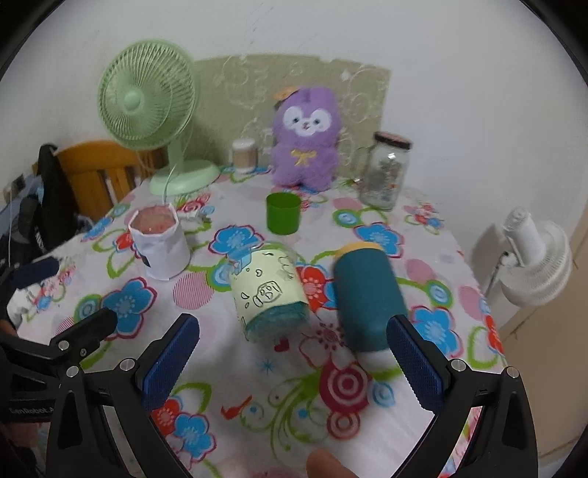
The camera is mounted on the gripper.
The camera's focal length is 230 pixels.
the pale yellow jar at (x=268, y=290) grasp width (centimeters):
5.9
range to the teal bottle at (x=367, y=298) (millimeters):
191
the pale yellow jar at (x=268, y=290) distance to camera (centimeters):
17.3
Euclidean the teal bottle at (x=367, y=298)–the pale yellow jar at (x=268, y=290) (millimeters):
88
